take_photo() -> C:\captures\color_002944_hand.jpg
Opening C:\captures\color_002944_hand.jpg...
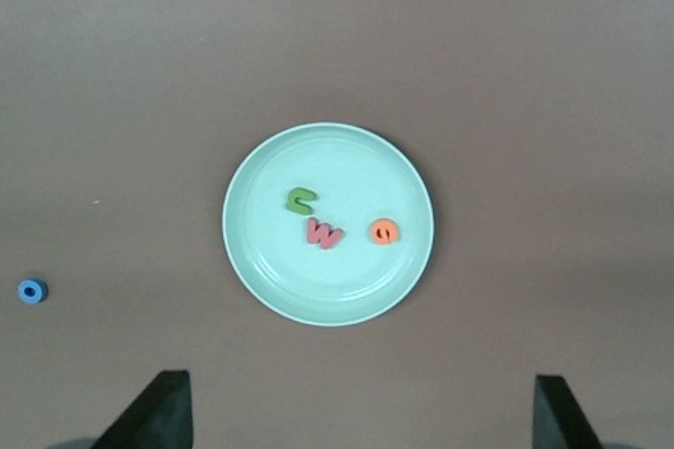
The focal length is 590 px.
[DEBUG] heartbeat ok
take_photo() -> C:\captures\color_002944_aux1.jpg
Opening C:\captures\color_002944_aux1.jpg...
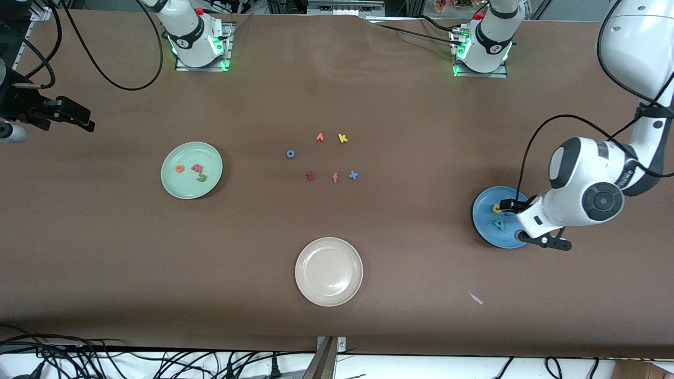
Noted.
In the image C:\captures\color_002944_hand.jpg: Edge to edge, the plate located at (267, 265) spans 20.0 centimetres.
